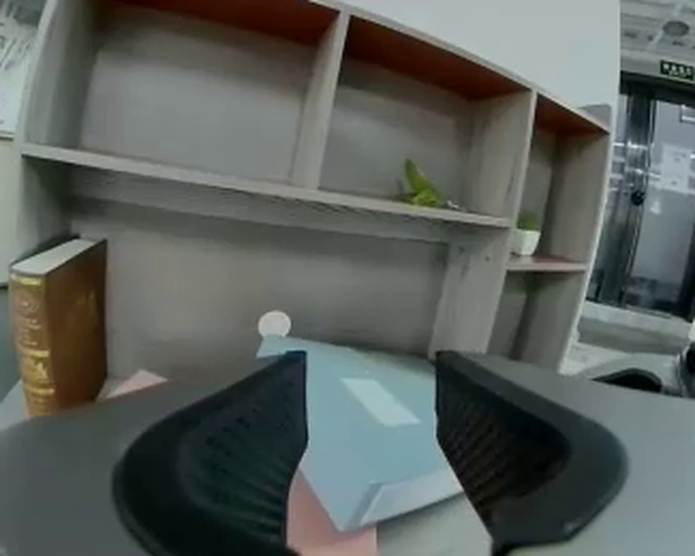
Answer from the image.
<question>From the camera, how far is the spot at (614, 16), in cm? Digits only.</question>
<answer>47.1</answer>
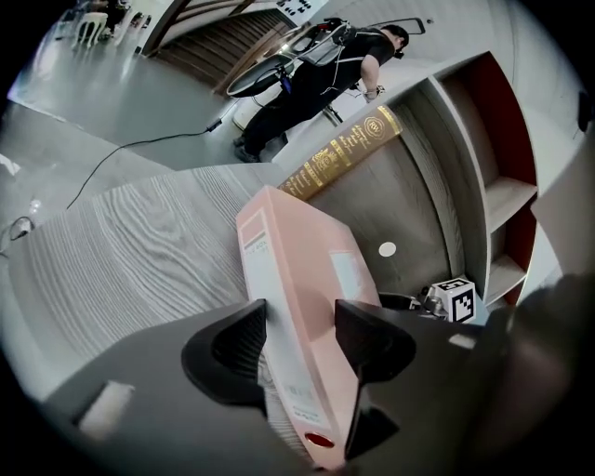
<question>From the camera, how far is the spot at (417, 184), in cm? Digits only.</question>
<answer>26.9</answer>
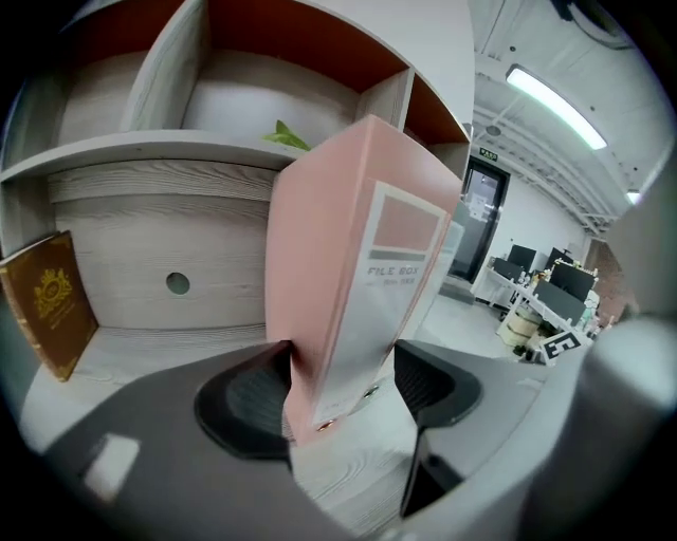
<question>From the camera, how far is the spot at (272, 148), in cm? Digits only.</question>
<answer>12.3</answer>
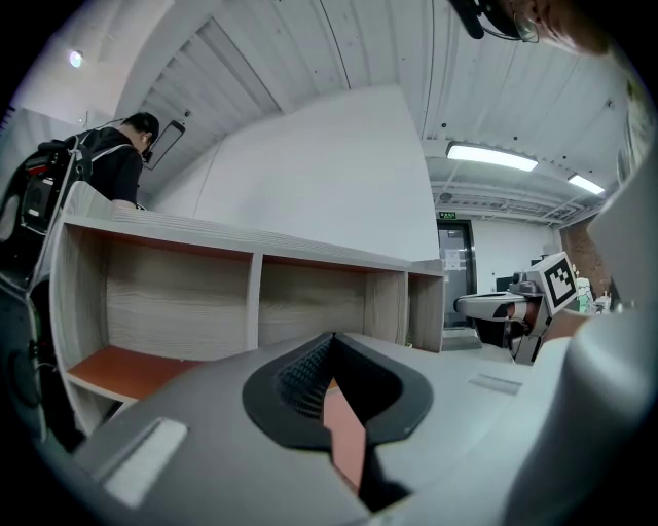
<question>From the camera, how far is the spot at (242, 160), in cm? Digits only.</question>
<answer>110.5</answer>
